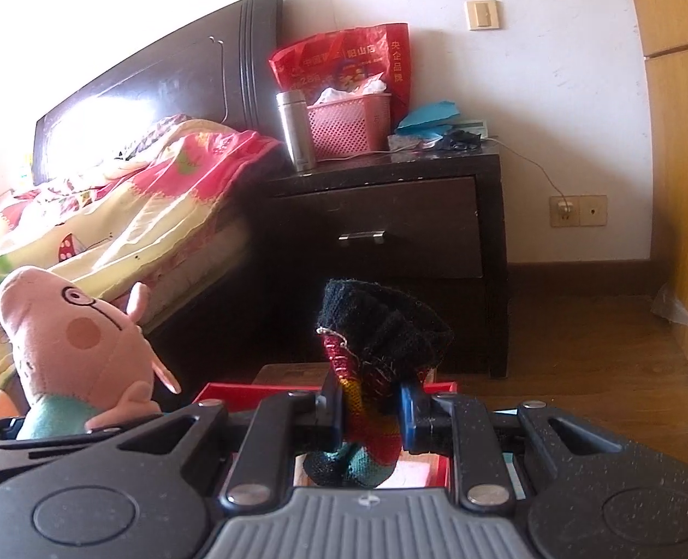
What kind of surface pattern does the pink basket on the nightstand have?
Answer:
Rows of small holes
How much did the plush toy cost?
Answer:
Can't tell from the photo
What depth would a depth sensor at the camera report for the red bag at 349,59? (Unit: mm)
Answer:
971 mm.
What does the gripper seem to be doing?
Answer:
It seems to be holding a sock over a red box, either picking it up or putting it in.
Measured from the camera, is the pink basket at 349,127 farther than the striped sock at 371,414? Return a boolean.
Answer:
True
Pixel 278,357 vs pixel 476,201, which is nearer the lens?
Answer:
Pixel 476,201.
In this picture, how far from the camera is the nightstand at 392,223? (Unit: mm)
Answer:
757 mm.
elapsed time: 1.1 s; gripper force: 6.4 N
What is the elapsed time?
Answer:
1.1 s
